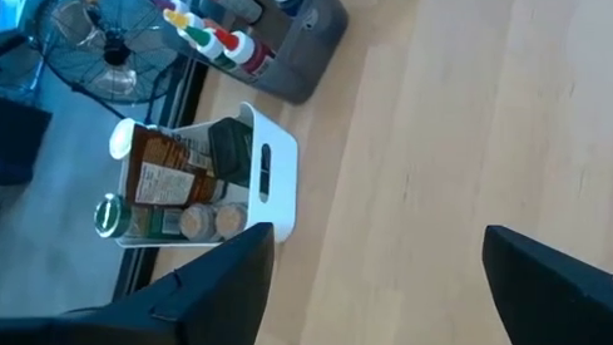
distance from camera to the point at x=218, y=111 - 21.1 inches
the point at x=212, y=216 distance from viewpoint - 16.9 inches
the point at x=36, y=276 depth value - 91.3 inches
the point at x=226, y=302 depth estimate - 3.0 inches
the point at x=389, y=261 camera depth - 14.5 inches
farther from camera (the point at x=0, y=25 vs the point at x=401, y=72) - The point at x=0, y=25
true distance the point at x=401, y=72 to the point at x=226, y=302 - 14.4 inches
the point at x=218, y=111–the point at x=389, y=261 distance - 11.8 inches
